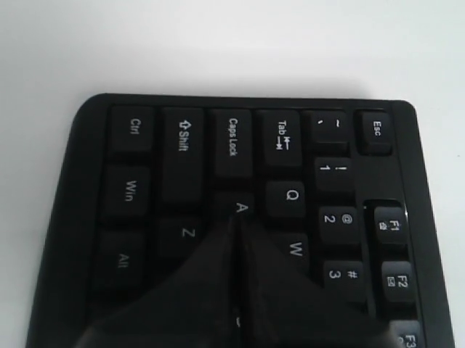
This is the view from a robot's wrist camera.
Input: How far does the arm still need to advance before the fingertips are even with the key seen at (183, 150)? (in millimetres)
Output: 27 millimetres.
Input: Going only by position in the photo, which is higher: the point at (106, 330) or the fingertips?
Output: The fingertips.
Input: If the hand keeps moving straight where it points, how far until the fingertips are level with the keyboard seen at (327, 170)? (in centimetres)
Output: 2.4 centimetres.
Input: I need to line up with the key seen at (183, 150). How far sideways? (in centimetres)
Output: Left 2.0 centimetres.
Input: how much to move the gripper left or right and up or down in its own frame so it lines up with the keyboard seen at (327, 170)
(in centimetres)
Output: Right 3.5 centimetres, then up 2.2 centimetres.
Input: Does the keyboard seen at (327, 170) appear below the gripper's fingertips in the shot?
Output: No.
